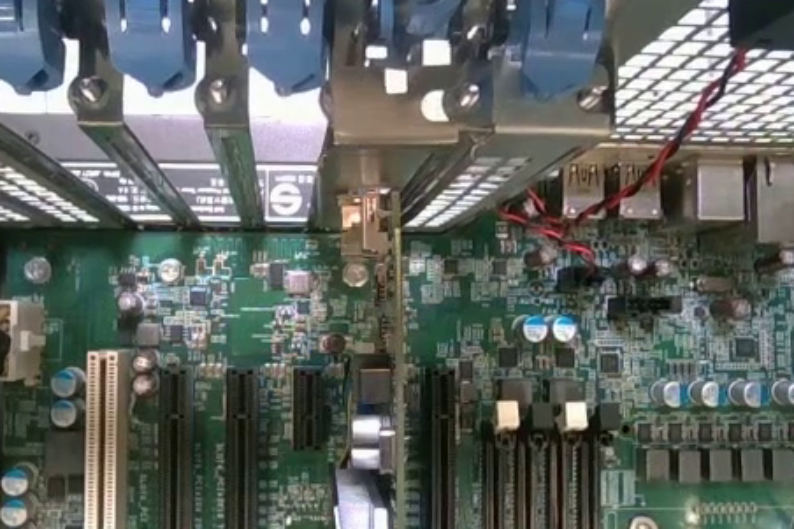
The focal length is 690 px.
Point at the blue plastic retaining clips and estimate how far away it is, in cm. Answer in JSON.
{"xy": [150, 25], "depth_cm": 9.5}
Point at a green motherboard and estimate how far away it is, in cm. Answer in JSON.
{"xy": [223, 315], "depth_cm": 22.0}
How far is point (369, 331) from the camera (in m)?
0.22
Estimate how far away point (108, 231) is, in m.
0.22
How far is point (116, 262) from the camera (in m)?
0.22
